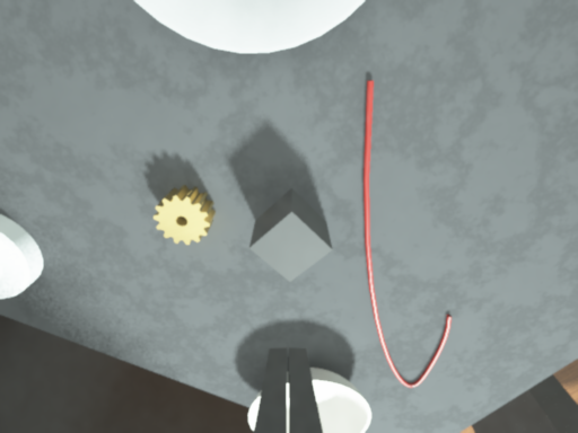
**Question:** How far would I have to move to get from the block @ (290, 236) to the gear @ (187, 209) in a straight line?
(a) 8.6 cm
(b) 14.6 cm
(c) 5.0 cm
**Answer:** (a) 8.6 cm

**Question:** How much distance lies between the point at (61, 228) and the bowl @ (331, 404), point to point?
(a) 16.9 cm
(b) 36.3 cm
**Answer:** (b) 36.3 cm

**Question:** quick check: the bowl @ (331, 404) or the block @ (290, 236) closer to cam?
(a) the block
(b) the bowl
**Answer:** (a) the block

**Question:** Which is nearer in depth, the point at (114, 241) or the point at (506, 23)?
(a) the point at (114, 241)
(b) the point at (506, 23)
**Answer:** (b) the point at (506, 23)

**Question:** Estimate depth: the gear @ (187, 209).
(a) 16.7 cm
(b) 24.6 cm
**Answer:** (b) 24.6 cm

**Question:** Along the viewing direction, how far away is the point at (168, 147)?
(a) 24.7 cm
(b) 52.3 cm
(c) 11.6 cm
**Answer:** (a) 24.7 cm

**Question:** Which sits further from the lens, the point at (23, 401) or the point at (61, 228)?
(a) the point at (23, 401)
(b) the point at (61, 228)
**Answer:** (a) the point at (23, 401)

